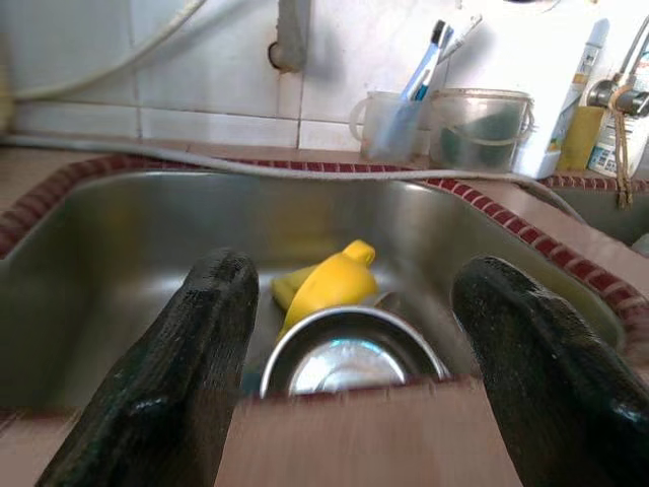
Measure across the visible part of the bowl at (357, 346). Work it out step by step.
Real size ≈ 12.8 cm
Edge pixels: (270, 357), (423, 338)
Apparent size = √((423 − 270)² + (357 − 338)²) = 154 px
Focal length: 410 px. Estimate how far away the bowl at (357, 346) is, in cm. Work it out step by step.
Depth = focal length × real size / apparent size = 410 × 12.8 / 154 = 34.1 cm
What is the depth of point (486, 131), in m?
0.467
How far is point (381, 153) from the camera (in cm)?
50.7
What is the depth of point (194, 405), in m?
0.060
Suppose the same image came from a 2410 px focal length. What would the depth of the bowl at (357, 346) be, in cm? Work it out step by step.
Depth = focal length × real size / apparent size = 2410 × 12.8 / 154 = 200.3 cm
